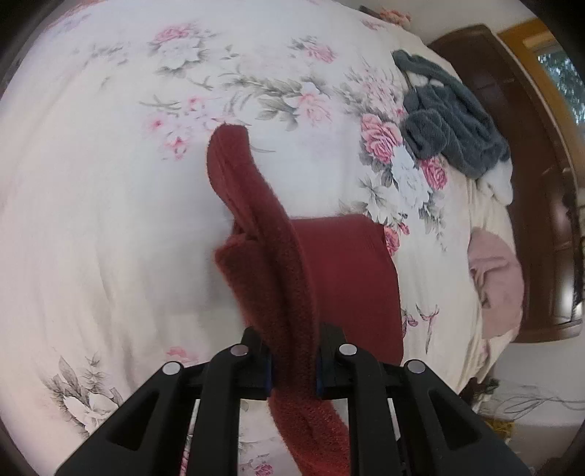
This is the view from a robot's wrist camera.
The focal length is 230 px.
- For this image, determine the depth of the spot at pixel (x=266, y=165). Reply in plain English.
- The estimated depth of the spot at pixel (x=266, y=165) from the camera is 362 mm.
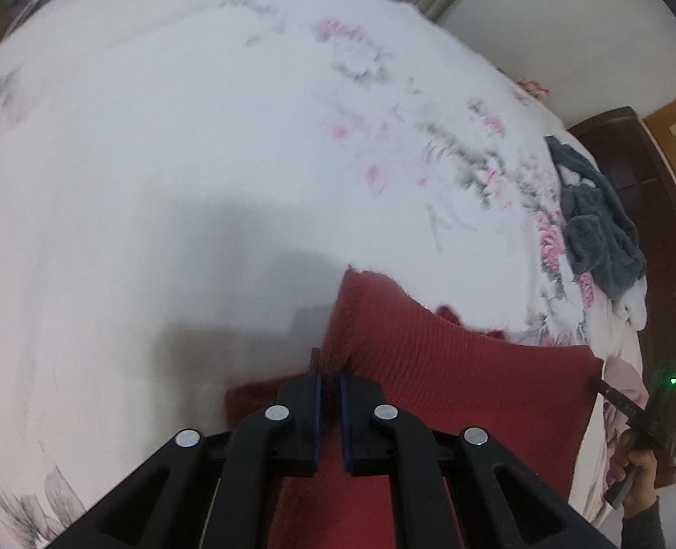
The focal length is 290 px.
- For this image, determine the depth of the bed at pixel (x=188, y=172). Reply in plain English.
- The estimated depth of the bed at pixel (x=188, y=172) from the camera is 208 mm.
